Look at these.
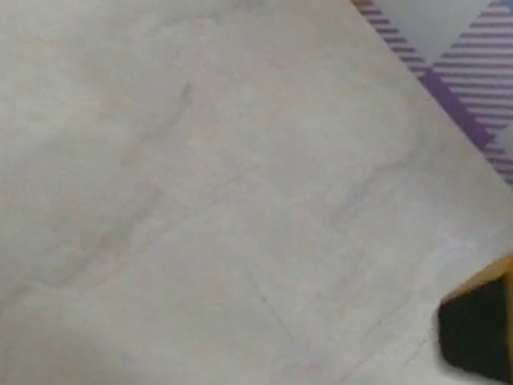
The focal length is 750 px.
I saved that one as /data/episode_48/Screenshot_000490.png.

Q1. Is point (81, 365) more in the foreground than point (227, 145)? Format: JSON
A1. {"answer": true}

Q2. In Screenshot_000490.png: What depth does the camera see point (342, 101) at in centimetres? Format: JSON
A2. {"answer_cm": 55.7}

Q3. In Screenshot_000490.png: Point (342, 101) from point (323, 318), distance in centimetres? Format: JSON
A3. {"answer_cm": 20.0}

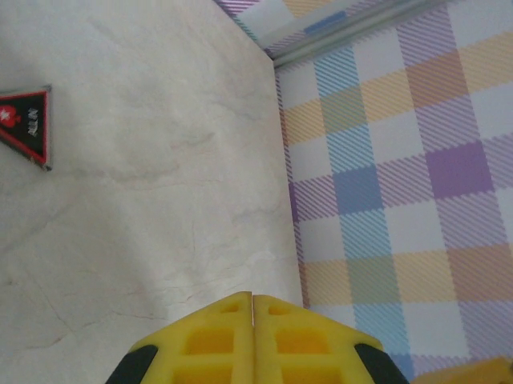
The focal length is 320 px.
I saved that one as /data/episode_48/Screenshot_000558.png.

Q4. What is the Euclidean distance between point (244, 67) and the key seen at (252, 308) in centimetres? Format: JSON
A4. {"answer_cm": 55.7}

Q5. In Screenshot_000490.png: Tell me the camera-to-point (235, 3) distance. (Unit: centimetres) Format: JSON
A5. {"answer_cm": 56.4}

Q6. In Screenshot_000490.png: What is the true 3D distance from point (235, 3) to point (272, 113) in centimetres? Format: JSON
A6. {"answer_cm": 11.2}

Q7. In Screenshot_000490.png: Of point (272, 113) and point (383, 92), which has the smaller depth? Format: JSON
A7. {"answer": "point (272, 113)"}

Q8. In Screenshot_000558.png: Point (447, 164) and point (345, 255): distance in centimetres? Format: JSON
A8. {"answer_cm": 24.8}

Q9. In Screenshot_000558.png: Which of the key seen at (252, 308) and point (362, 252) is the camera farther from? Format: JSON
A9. {"answer": "point (362, 252)"}

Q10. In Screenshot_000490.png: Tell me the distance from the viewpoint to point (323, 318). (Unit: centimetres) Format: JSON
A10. {"answer_cm": 41.4}

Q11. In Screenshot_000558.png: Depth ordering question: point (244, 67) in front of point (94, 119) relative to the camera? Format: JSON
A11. {"answer": false}

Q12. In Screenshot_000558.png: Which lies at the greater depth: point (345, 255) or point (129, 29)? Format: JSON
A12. {"answer": "point (345, 255)"}

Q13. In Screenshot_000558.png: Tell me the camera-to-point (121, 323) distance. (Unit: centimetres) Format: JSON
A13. {"answer_cm": 27.0}

